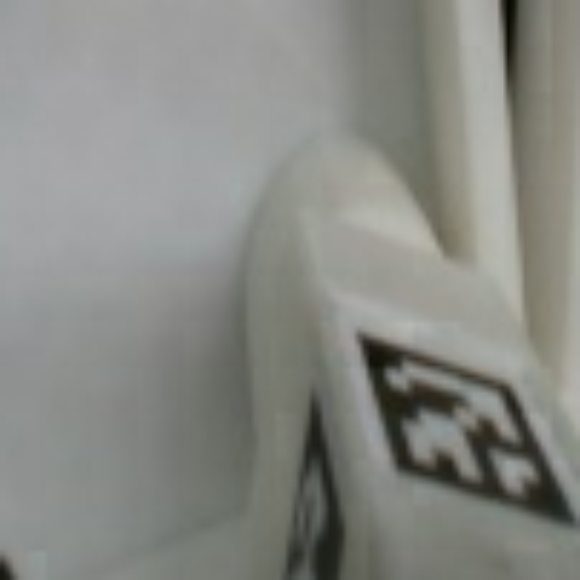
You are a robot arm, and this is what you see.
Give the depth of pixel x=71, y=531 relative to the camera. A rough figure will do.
7 inches.
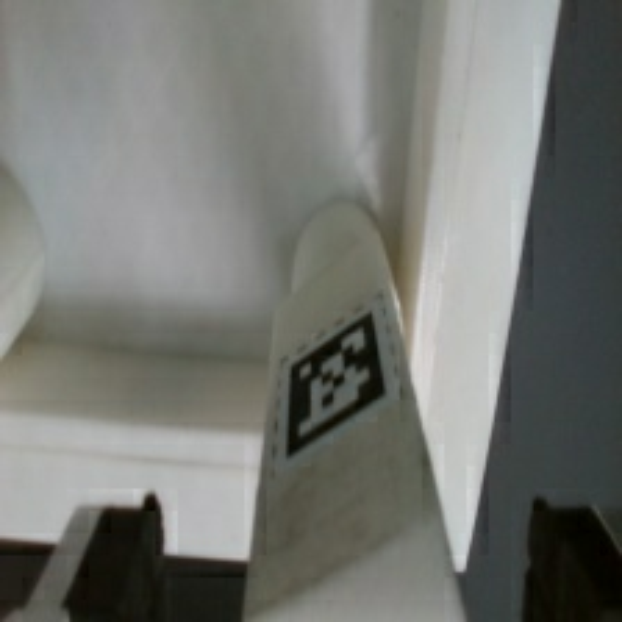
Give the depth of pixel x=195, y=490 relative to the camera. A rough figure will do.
5 inches.
